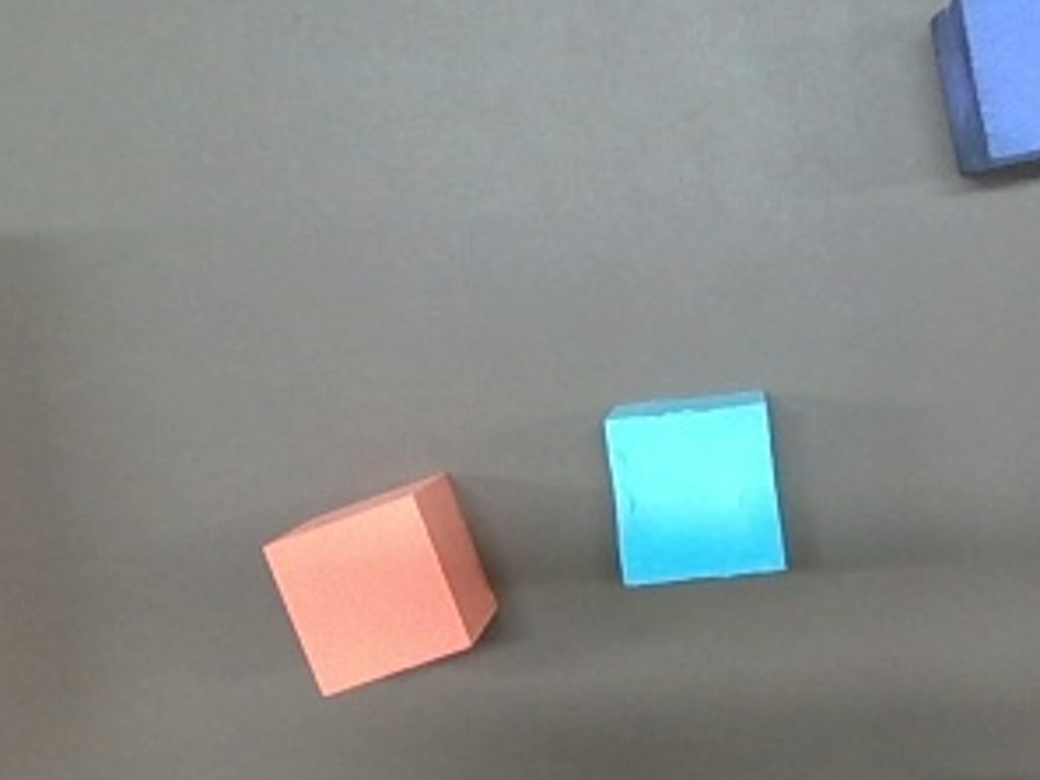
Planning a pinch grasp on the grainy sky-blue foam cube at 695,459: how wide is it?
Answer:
Just about 5.8cm.
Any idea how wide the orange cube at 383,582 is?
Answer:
Just about 7.2cm.
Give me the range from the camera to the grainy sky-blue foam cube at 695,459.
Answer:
Maybe 47.9cm.
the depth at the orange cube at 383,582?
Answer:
It's roughly 48.7cm from the lens.
